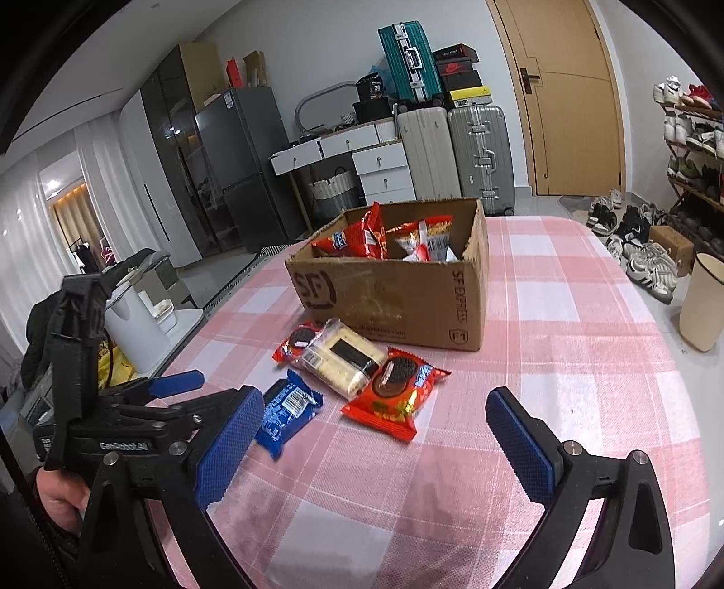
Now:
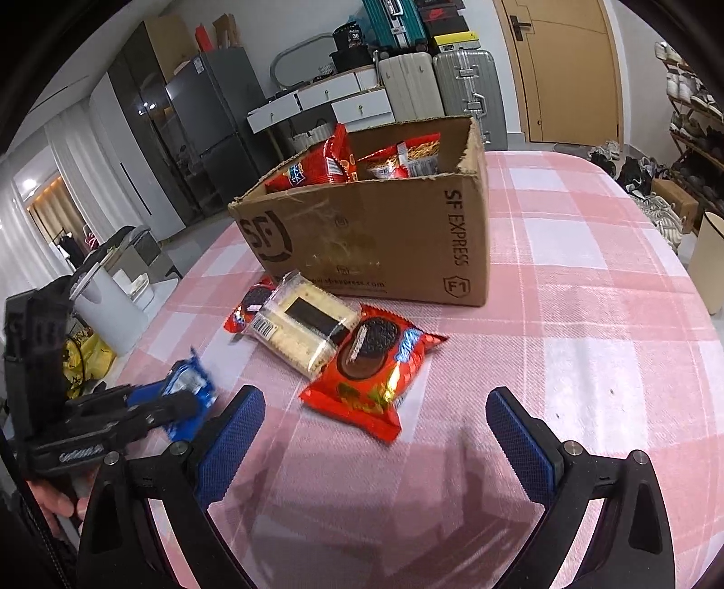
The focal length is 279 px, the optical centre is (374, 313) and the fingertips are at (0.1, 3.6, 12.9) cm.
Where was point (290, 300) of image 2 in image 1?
[333, 340]
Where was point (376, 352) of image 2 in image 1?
[400, 379]
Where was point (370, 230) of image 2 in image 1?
[400, 294]
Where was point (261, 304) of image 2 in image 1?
[307, 341]
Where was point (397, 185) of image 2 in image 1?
[422, 267]
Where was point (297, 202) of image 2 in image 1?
[347, 268]
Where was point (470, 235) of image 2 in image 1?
[469, 301]
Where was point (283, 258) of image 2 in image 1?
[326, 307]
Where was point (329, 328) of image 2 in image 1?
[363, 363]
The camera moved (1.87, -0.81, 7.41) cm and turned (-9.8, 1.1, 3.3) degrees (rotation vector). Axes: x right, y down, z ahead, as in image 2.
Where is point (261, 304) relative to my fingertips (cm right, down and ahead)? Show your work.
Match in image 1: (307, 341)
Lens distortion: too large to triangulate
Depth: about 22.7 cm
Right of the camera: about -9.8 cm
Down from the camera: about -0.8 cm
From the fingertips = (right, down, depth) - fingertips = (-9.8, -0.8, 22.7) - (0.1, 3.6, 12.9) = (-9.9, -4.4, 9.8) cm
Between the fingers? no
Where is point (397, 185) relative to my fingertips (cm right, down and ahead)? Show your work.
Match in image 1: (422, 267)
Lens distortion: too large to triangulate
Depth: about 14.7 cm
Right of the camera: about 1.3 cm
Down from the camera: about -7.3 cm
From the fingertips = (right, down, depth) - fingertips = (1.3, -7.3, 14.7) - (0.1, 3.6, 12.9) = (1.2, -10.9, 1.8) cm
Between the fingers? no
